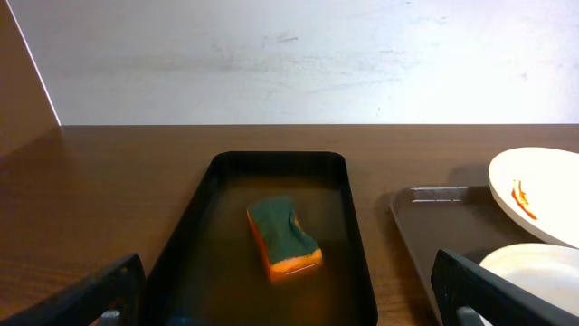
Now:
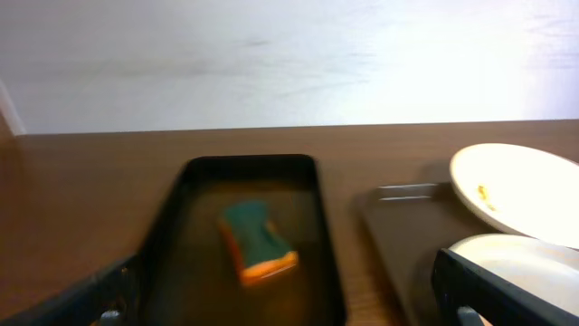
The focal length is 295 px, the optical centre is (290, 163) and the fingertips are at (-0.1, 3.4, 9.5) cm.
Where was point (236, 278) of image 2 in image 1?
[264, 273]
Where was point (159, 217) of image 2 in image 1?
[190, 209]
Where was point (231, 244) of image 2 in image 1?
[258, 239]
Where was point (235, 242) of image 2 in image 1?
[262, 237]
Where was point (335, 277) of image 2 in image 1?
[363, 278]
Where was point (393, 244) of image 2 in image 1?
[424, 248]
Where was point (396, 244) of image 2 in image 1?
[427, 247]
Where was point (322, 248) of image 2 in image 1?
[349, 248]
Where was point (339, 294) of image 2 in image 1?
[369, 296]
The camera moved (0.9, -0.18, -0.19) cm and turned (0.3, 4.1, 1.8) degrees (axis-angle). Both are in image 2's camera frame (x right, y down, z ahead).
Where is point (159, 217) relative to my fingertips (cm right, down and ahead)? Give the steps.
In image 1: (190, 209)
Lens distortion: small
Corrected for the turn = (190, 209) rotated by (-0.3, -4.1, -1.8) degrees = (167, 215)
Disparity in x = 167 - 159 = 8 px, too small to triangulate
Depth: about 32.0 cm
Right of the camera: about -14.3 cm
Down from the camera: about 6.0 cm
From the fingertips = (right, down, depth) - fingertips = (-14.3, 6.0, 32.0) - (-0.1, 3.4, 9.5) = (-14.2, 2.6, 22.5) cm
Between the fingers? no
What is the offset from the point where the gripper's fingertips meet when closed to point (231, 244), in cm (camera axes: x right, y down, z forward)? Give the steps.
In image 1: (258, 239)
Lens distortion: small
Corrected for the turn = (258, 239) rotated by (-0.3, -4.1, -1.8) degrees = (239, 243)
Disparity in x = 239 - 231 = 8 px, too small to triangulate
Depth: about 31.6 cm
Right of the camera = (x - centre x) * depth / focal length = (231 - 290) * 31.6 / 295 = -6.3 cm
Down from the camera = (y - centre y) * depth / focal length = (244 - 163) * 31.6 / 295 = 8.7 cm
From the fingertips = (right, down, depth) - fingertips = (-6.3, 8.7, 31.6) - (-0.1, 3.4, 9.5) = (-6.2, 5.3, 22.1) cm
Between the fingers? no
